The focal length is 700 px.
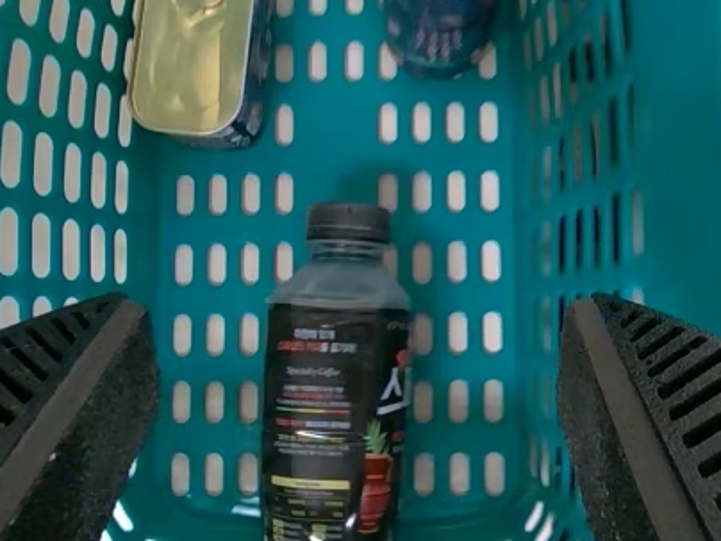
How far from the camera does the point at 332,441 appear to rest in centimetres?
29.8

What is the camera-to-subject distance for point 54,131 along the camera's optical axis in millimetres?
303

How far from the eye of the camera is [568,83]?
281mm

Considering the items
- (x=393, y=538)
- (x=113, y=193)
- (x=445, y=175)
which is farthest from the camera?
(x=445, y=175)

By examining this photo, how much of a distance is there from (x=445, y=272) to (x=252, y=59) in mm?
145

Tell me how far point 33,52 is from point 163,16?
70mm

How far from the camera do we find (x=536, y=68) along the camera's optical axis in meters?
0.324

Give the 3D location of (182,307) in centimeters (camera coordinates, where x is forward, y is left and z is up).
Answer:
(38.0, 9.4, -2.0)

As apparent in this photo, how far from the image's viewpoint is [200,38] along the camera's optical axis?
0.335 meters

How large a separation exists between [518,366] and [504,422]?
0.098 feet

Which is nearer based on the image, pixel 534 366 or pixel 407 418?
pixel 534 366

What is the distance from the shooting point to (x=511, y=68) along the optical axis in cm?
36.4

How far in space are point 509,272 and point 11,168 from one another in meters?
0.234

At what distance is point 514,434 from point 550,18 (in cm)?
20.5

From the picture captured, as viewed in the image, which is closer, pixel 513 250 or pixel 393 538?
pixel 393 538

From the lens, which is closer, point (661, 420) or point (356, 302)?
point (661, 420)

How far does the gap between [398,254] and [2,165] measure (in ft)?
0.614

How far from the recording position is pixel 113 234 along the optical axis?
1.133 feet

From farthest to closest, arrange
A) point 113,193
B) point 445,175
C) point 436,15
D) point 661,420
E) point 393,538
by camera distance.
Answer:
point 445,175, point 113,193, point 393,538, point 436,15, point 661,420

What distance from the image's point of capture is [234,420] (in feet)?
1.226

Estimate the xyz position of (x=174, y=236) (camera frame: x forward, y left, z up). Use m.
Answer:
(0.382, 0.100, 0.018)

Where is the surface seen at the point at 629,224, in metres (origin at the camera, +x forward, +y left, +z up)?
(0.222, -0.088, 0.015)

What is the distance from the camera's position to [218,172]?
38.2cm
